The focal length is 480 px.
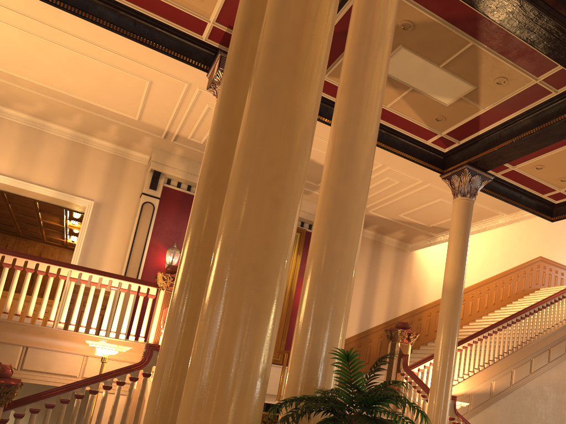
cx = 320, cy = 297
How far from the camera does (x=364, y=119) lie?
336 centimetres

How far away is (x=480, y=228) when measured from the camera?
38.3 ft

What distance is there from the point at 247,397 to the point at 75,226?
1169 cm

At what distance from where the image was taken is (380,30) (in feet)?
11.5

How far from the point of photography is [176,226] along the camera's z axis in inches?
423

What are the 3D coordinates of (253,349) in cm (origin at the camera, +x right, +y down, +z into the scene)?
(-27, 22, 198)

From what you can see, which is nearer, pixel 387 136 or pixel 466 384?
pixel 387 136

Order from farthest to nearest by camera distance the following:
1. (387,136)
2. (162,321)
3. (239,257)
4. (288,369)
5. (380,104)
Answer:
(387,136), (162,321), (380,104), (288,369), (239,257)

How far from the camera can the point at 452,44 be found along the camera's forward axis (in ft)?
19.3

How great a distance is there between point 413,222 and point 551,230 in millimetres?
7594

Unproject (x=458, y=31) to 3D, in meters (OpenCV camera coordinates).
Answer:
(1.57, -3.13, 5.64)

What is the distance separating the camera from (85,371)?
6.49 metres

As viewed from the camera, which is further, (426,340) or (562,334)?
(426,340)

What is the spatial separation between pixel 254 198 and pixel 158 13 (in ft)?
18.0

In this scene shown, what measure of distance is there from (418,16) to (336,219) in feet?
12.1

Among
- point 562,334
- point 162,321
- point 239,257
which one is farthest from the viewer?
point 562,334

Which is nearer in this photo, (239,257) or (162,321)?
(239,257)

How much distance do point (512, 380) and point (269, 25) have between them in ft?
31.5

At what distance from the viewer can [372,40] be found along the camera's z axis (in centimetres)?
347

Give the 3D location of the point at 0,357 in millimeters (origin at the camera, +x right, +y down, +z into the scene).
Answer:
(-4026, 757, 6061)

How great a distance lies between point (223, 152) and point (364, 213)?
3.46 feet

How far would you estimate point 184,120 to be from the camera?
8.95m

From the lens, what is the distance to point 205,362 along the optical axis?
1.95 meters
